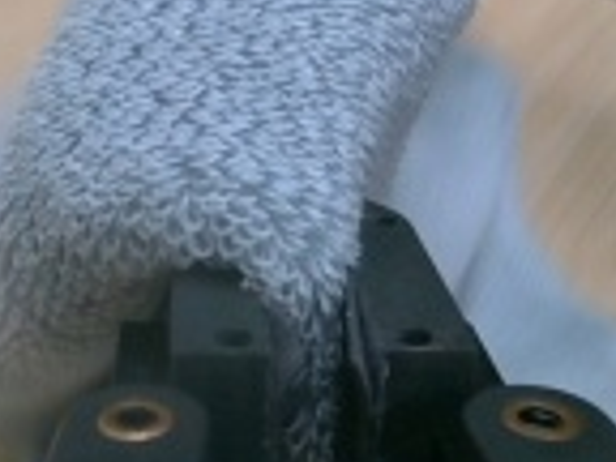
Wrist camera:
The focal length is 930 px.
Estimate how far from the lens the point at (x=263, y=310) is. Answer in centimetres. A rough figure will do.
9 centimetres.
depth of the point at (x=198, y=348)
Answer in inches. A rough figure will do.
3 inches.
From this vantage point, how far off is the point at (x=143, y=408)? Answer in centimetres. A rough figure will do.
7 centimetres.
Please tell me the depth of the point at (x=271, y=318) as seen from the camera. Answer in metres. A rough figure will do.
0.10 metres.
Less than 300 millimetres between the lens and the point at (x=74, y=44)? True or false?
True.
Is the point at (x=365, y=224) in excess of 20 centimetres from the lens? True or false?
False.
